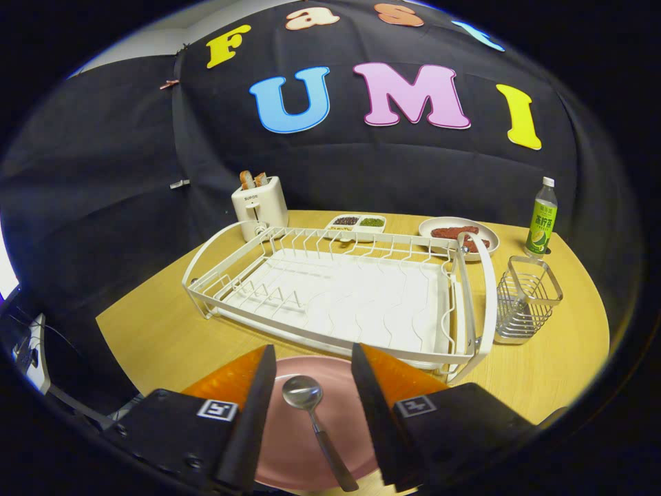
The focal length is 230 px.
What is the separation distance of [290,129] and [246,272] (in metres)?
0.587

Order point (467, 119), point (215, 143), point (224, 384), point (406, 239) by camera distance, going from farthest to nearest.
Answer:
point (215, 143)
point (467, 119)
point (406, 239)
point (224, 384)

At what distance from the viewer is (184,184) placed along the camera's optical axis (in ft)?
2.688

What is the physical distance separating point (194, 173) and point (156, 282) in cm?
60.3

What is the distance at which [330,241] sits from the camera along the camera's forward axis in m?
0.556

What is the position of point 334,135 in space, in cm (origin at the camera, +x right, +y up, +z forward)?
(1.9, 42.9, 66.2)

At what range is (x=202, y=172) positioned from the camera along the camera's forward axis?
830 mm

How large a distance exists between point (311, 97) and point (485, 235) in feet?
2.334

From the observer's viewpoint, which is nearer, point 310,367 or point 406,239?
point 310,367

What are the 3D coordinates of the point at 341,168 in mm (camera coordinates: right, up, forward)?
(42, 310, 723)

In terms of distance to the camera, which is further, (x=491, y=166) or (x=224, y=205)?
(x=224, y=205)

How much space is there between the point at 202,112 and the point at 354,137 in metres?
0.678

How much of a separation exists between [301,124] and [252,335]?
0.734 m

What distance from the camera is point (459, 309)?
0.279 m

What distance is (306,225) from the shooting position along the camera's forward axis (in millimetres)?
677

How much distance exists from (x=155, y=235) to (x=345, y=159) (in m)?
0.866

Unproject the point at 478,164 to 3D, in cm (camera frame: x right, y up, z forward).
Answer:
(49.0, 31.9, 57.4)

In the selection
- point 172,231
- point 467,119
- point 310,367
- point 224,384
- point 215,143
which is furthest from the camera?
point 172,231

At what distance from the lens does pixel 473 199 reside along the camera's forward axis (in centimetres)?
64.2

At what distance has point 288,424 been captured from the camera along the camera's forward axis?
15.7 cm

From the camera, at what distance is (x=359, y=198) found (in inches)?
30.18

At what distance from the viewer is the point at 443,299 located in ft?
1.040

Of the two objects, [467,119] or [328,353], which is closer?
[328,353]
